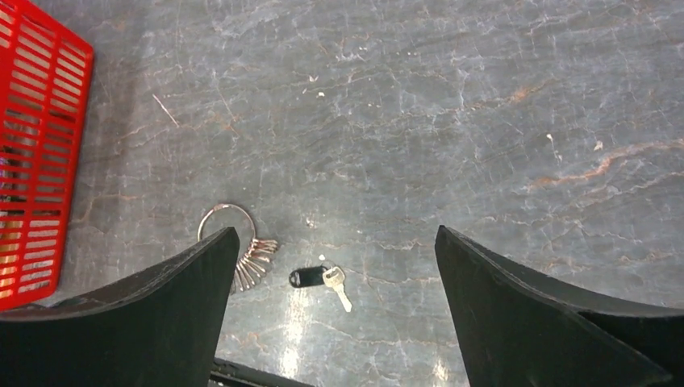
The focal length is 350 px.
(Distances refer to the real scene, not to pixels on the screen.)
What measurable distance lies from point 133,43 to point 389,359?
1.855 feet

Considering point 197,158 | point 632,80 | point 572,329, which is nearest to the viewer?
point 572,329

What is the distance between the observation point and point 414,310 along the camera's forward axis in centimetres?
38.8

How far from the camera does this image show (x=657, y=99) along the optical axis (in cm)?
35.3

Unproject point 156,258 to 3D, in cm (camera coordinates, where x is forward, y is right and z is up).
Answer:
(47.2, -25.1, -8.7)

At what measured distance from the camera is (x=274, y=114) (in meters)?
0.451

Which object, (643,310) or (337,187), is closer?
(643,310)

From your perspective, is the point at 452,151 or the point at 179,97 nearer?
the point at 452,151

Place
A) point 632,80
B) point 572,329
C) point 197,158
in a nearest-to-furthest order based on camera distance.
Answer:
point 572,329
point 632,80
point 197,158

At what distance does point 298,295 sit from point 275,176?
0.491ft

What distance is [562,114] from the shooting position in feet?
1.218

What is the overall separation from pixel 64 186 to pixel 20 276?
0.128 metres

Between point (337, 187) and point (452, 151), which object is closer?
point (452, 151)

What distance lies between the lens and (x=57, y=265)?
1.624 feet

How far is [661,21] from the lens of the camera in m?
0.358

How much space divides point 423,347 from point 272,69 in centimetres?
38.8

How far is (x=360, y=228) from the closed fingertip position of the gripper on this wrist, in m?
0.264

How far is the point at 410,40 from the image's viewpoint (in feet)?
1.374

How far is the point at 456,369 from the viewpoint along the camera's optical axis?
1.220 feet

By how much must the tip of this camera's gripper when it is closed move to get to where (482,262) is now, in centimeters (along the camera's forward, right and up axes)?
(-4.9, 4.3, -0.2)

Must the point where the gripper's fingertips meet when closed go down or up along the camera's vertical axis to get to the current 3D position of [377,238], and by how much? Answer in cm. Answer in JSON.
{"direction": "down", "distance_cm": 3.3}

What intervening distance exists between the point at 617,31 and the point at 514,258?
0.266 metres

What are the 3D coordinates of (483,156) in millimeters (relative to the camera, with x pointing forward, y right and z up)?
(386, 159, 42)

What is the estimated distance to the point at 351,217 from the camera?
41.5 centimetres

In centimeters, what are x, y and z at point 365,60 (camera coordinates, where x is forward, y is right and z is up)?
(42.9, 3.1, 16.5)

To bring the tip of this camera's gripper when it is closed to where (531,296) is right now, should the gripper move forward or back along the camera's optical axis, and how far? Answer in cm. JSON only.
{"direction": "back", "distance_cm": 7.4}

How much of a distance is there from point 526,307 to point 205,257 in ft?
0.306
